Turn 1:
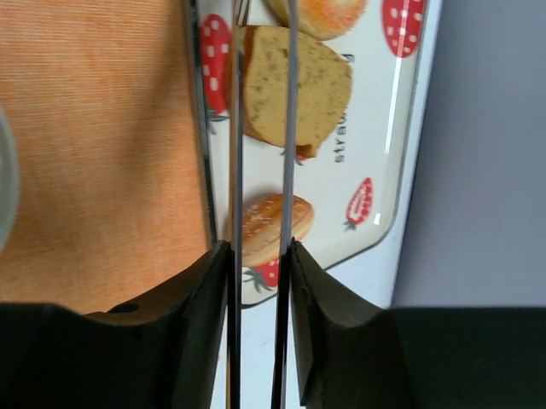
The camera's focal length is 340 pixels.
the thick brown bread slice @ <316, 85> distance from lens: 27.4 cm.
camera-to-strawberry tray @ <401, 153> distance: 41.4 cm.
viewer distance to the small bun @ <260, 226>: 27.2 cm.
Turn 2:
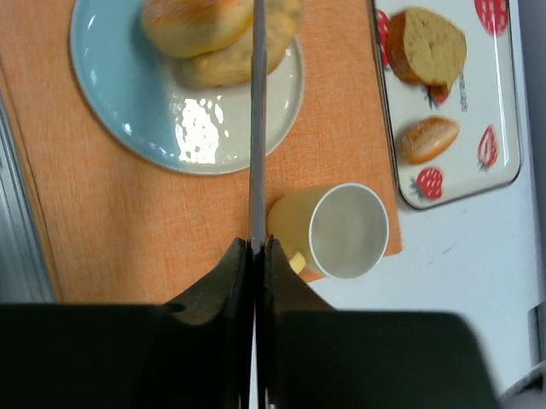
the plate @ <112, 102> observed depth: 27.6 cm.
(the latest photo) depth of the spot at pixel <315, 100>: 36.4 cm.
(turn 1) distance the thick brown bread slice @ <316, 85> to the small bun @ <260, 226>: 12.4 cm.
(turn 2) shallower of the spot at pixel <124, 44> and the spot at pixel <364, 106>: The spot at pixel <124, 44>.
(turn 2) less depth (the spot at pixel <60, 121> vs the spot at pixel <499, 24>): The spot at pixel <60, 121>.
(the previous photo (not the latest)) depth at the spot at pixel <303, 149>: 29.6 cm.
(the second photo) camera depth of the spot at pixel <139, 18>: 28.2 cm.
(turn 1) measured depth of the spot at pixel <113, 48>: 19.0 cm.
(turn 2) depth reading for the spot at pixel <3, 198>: 25.6 cm.
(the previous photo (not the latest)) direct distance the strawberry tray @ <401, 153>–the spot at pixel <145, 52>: 32.0 cm.
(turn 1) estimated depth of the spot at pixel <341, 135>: 34.7 cm.
